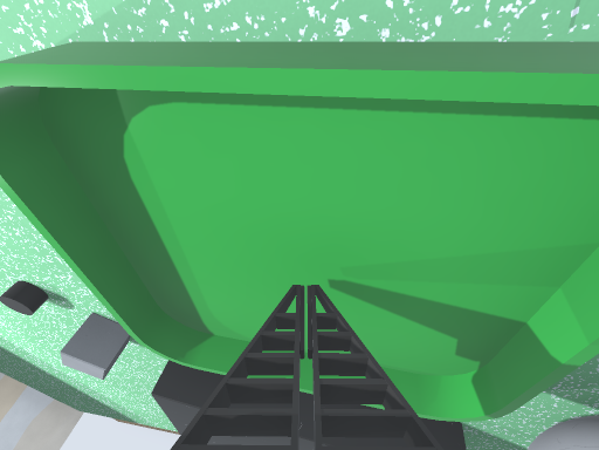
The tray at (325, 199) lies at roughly 3.7 inches from the camera.
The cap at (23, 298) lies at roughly 7.4 inches from the camera.
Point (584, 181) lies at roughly 2.9 inches from the camera.
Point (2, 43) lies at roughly 3.3 inches from the camera.
